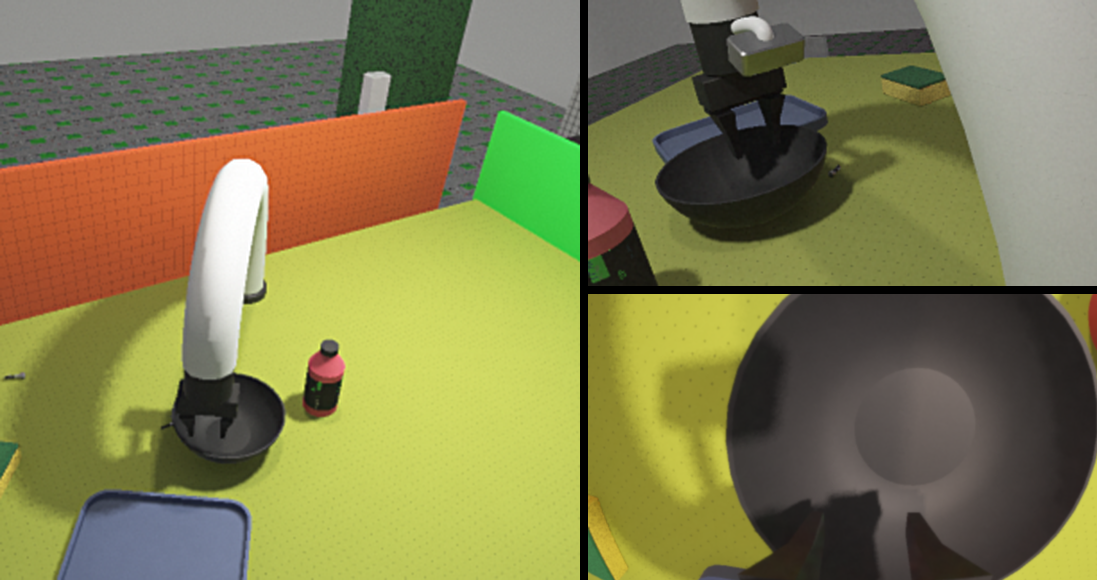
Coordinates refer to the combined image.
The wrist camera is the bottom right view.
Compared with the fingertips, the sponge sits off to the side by 273 millimetres to the left.
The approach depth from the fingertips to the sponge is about 14 millimetres.
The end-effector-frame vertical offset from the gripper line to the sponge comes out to 58 millimetres down.
